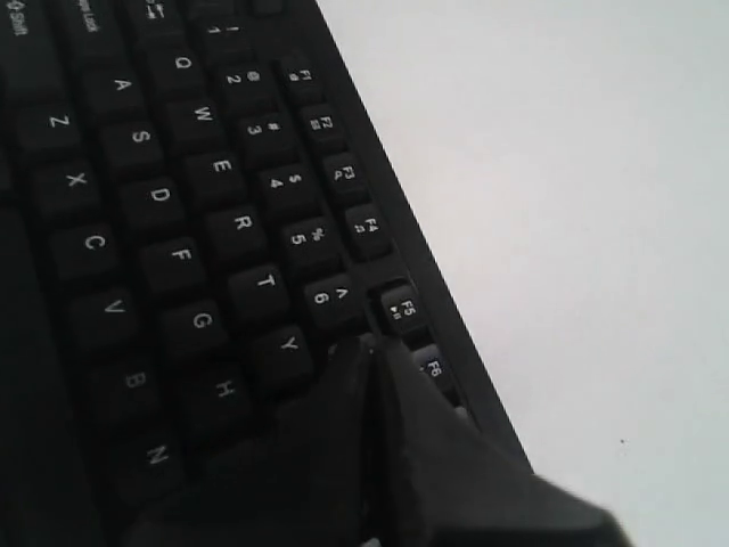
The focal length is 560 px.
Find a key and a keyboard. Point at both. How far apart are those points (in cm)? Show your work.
Key: pixel (105, 321), depth ≈ 13.9 cm
Keyboard: pixel (209, 222), depth ≈ 15.6 cm
Offset in the image plane ≈ 3.2 cm
Depth offset = 15.6 - 13.9 = 1.7 cm
Distance = √(offset in the image plane² + depth offset²) = √(3.2² + 1.7²) = 3.6 cm
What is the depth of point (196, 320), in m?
0.145
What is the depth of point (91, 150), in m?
0.156
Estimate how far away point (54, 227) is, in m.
0.146
